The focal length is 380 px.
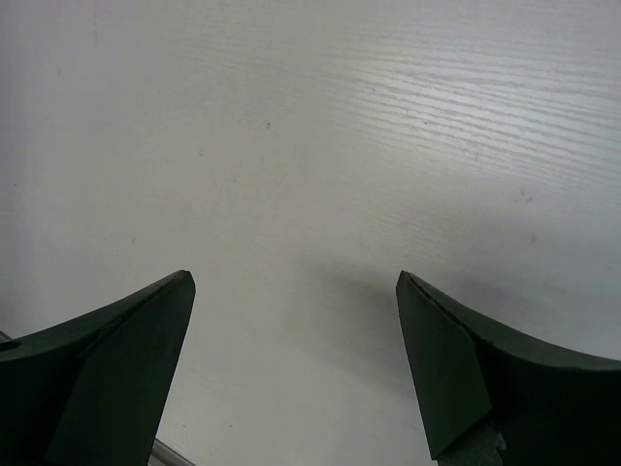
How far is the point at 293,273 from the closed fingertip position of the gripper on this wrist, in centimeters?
15.1

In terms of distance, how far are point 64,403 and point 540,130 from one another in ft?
0.816

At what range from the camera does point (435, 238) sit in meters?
0.250

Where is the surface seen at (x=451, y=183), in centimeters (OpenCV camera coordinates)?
(9.0, -3.5, 24.1)

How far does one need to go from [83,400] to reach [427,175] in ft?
0.726

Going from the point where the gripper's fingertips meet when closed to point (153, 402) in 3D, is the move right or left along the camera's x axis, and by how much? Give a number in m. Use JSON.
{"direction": "left", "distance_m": 0.041}

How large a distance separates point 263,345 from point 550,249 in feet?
0.736

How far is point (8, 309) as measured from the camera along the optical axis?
49.0 cm

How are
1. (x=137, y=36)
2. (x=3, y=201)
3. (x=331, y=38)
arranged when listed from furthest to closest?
(x=3, y=201)
(x=137, y=36)
(x=331, y=38)

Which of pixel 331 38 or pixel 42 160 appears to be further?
pixel 42 160

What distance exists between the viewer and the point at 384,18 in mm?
243

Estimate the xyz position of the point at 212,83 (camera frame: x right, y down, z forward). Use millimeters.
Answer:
(-79, -126, 306)

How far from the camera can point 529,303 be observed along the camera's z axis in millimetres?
232

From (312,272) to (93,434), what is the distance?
0.711 feet

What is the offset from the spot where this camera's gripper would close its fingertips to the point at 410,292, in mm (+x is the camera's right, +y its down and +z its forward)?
(41, 2, -17)

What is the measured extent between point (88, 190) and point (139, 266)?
0.099 m

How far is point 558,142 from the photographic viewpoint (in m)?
0.213

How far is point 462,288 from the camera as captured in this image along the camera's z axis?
248 millimetres

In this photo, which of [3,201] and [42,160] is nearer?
[42,160]

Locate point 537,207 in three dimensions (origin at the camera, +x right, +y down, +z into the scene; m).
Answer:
(0.134, -0.019, 0.223)

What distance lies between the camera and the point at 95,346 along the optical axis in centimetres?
8.2

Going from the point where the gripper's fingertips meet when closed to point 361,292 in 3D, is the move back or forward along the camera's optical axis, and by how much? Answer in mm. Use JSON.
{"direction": "forward", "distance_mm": 128}

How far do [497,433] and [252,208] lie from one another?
0.257 metres

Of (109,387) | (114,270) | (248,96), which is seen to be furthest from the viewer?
(114,270)

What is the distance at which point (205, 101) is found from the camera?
1.022 ft

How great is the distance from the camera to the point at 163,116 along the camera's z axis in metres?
0.333

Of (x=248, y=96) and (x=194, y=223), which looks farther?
(x=194, y=223)
